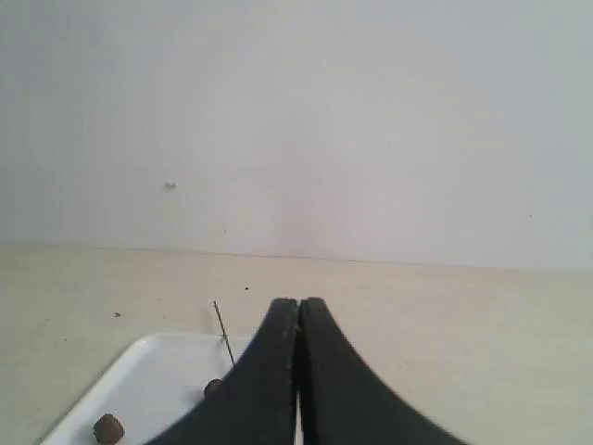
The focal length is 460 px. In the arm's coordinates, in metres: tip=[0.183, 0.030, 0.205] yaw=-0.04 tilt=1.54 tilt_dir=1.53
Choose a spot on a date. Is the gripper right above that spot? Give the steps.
Date: at (109, 428)
Where the gripper would land: below the picture
Error right in the picture ≈ -0.175 m
Error up in the picture ≈ 0.190 m
Picture right, in the arm's axes = (cos(yaw), sin(yaw)) = (cos(-0.04), sin(-0.04)) = (0.999, -0.040)
Picture up, in the arm's axes = (-sin(yaw), cos(yaw)) = (0.040, 0.999)
Move = error right × picture right + error up × picture up = -0.175 × (0.999, -0.040) + 0.190 × (0.040, 0.999) = (-0.167, 0.197) m
Target = tip + move = (0.183, 0.030) + (-0.167, 0.197) = (0.016, 0.227) m
Distance to move = √((-0.167)² + 0.197²) = 0.258 m
Lined up (within 0.02 m)? 0.258 ≥ 0.02, so no
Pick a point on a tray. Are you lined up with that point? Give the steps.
Tray: at (148, 371)
Where the gripper would land: below the picture
Error right in the picture ≈ -0.170 m
Error up in the picture ≈ 0.275 m
Picture right, in the arm's axes = (cos(yaw), sin(yaw)) = (cos(-0.04), sin(-0.04)) = (0.999, -0.040)
Picture up, in the arm's axes = (-sin(yaw), cos(yaw)) = (0.040, 0.999)
Move = error right × picture right + error up × picture up = -0.170 × (0.999, -0.040) + 0.275 × (0.040, 0.999) = (-0.159, 0.282) m
Target = tip + move = (0.183, 0.030) + (-0.159, 0.282) = (0.024, 0.312) m
Distance to move = √((-0.159)² + 0.282²) = 0.324 m
Lined up (within 0.02 m)? 0.324 ≥ 0.02, so no
